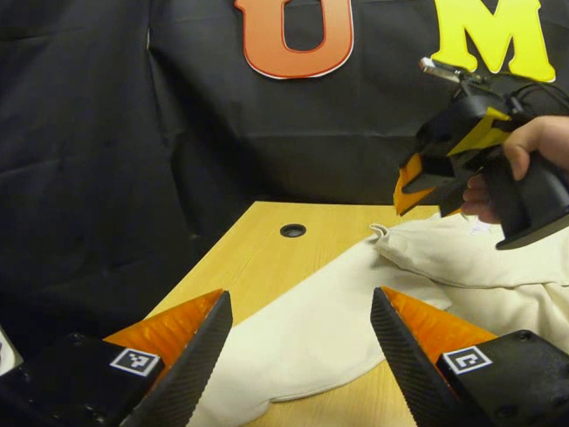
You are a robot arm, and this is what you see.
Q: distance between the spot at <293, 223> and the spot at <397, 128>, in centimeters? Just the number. 32.9
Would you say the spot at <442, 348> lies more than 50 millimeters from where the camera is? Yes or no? Yes
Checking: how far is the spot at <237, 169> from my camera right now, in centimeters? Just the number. 73.1
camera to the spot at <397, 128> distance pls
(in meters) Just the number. 0.540
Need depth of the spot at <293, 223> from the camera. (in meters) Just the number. 0.616
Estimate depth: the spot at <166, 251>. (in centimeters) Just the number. 81.0
